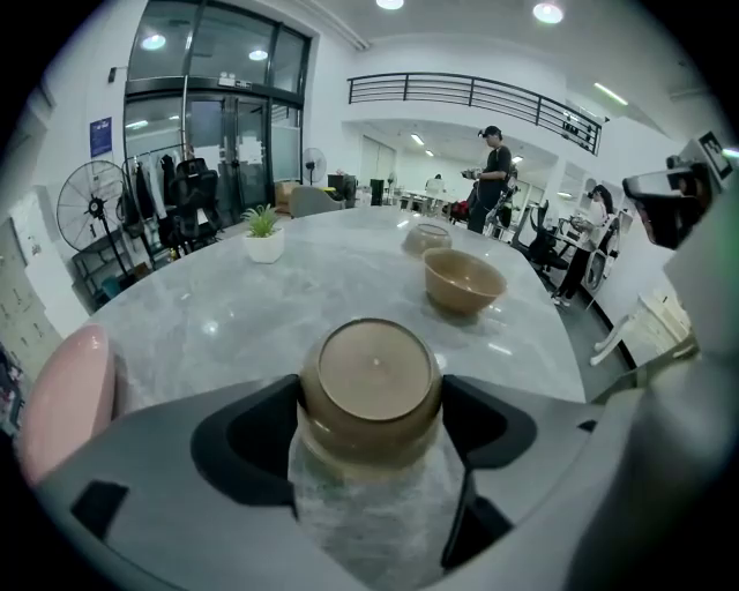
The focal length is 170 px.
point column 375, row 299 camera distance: 217 millimeters
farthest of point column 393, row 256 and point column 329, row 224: point column 329, row 224
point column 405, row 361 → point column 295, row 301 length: 155 millimeters
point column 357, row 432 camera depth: 82 millimeters
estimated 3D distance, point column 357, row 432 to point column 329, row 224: 463 millimeters
